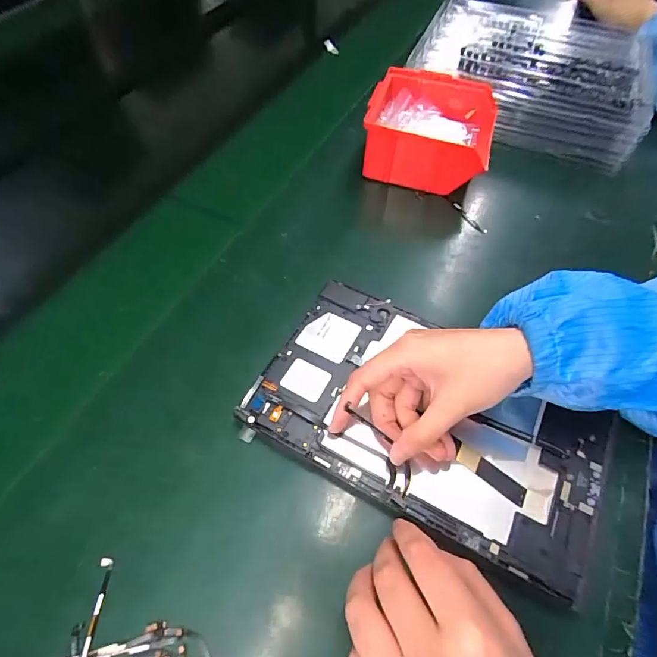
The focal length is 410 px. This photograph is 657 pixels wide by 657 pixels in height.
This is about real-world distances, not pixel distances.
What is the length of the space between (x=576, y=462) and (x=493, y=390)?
0.317 feet

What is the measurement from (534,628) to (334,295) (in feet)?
0.894

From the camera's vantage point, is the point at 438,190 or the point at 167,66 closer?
the point at 438,190

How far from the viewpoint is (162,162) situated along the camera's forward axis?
3.547 feet

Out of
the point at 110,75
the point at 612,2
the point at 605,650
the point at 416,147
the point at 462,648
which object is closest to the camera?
the point at 462,648

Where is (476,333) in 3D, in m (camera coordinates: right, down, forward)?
(0.097, 0.004, 0.270)

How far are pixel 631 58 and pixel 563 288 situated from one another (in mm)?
449

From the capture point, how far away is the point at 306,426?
0.294 m

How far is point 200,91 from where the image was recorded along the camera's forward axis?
1.004 meters

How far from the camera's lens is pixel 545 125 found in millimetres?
487

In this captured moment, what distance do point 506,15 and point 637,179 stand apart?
29.0 centimetres

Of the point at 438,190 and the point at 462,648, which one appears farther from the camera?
the point at 438,190

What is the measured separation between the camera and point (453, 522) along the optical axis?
260 mm

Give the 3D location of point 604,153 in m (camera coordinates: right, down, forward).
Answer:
(0.312, -0.198, 0.481)

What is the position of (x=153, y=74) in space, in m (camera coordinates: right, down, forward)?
(-0.395, -0.572, 0.947)

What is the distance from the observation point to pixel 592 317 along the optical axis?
25.4 centimetres

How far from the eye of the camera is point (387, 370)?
0.882 ft

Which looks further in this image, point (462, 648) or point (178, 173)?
point (178, 173)

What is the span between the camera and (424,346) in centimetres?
26.5

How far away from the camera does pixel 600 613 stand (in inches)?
9.89

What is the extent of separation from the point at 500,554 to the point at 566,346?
13.5 cm

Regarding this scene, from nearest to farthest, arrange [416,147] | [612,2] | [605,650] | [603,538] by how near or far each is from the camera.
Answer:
1. [605,650]
2. [603,538]
3. [416,147]
4. [612,2]

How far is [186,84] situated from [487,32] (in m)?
0.706
